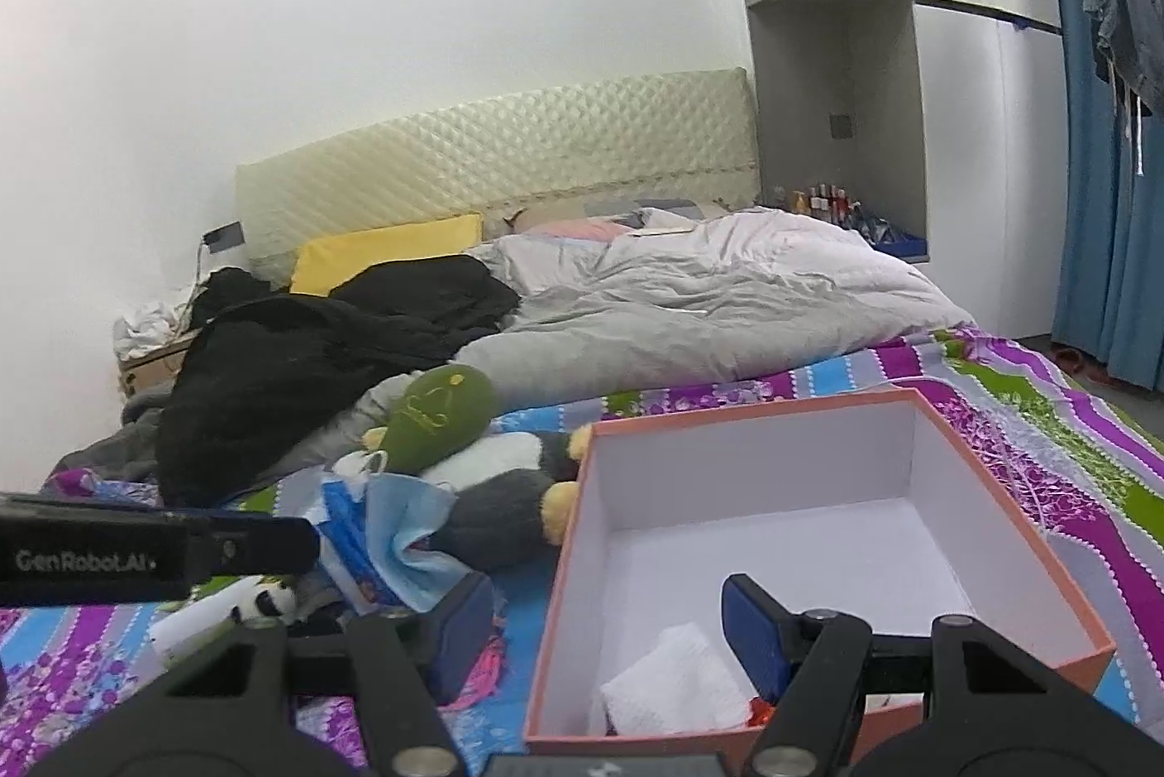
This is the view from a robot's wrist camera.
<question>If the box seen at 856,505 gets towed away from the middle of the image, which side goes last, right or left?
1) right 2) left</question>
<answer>2</answer>
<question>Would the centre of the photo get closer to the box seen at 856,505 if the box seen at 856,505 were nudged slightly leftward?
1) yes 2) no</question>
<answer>1</answer>
